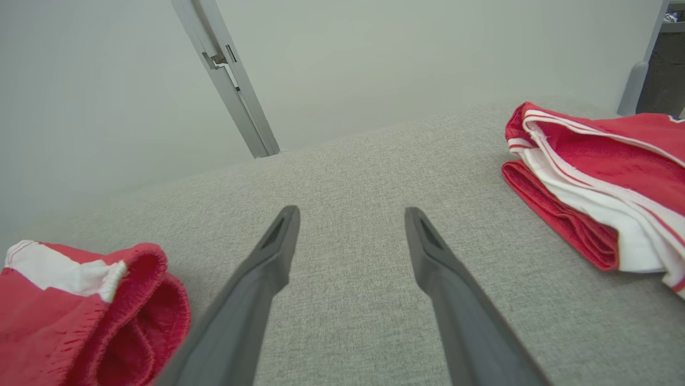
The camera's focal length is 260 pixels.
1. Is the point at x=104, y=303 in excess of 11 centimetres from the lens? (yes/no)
yes
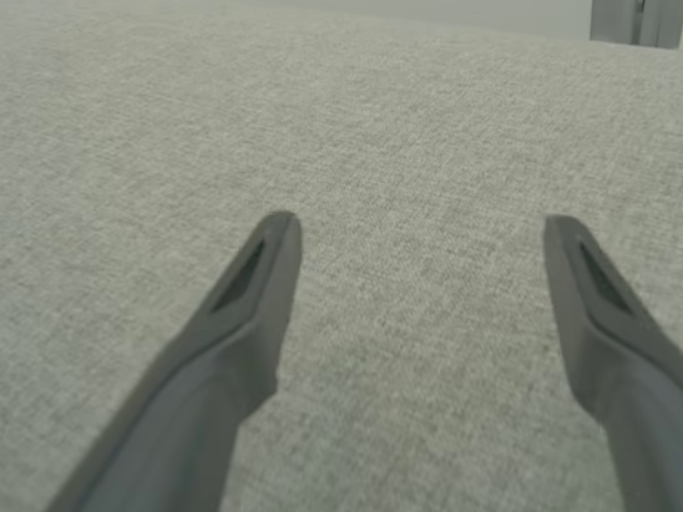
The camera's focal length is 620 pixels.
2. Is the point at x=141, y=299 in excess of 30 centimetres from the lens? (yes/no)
no
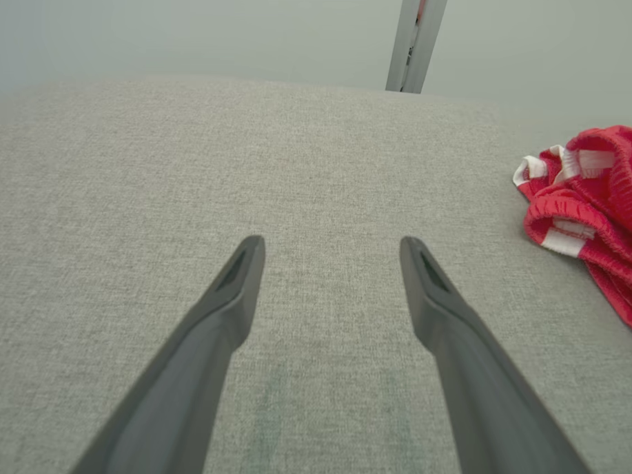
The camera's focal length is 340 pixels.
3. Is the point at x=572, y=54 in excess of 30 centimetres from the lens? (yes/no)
yes
